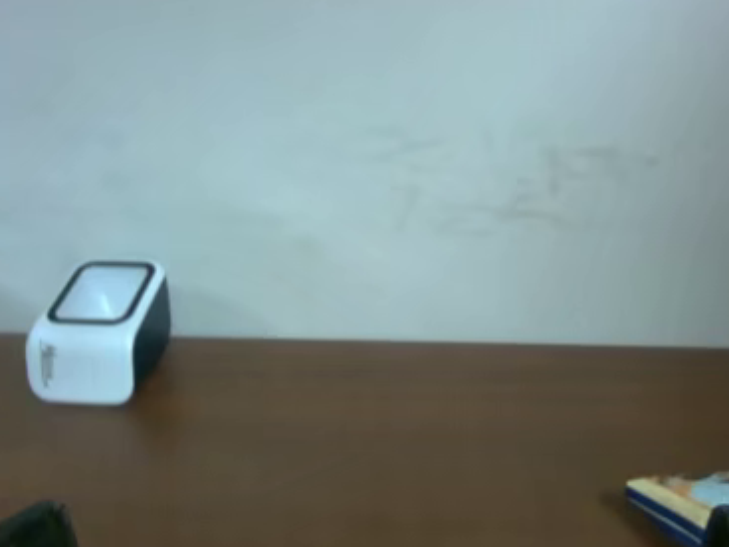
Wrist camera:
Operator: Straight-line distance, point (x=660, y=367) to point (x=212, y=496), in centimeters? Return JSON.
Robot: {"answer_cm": 43}
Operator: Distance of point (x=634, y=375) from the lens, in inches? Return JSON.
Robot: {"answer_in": 23}
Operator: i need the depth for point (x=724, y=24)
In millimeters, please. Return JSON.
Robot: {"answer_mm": 537}
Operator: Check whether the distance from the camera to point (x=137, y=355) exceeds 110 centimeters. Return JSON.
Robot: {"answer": false}
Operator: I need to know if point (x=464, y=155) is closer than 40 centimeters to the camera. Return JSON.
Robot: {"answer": false}
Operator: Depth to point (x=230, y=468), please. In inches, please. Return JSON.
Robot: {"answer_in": 18}
